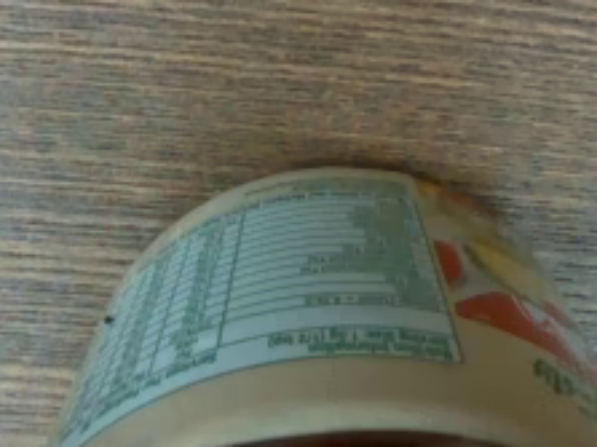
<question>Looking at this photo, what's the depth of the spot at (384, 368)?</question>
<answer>71 mm.</answer>
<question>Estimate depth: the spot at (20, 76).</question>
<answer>113 mm.</answer>
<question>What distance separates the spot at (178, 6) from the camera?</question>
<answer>109 mm.</answer>
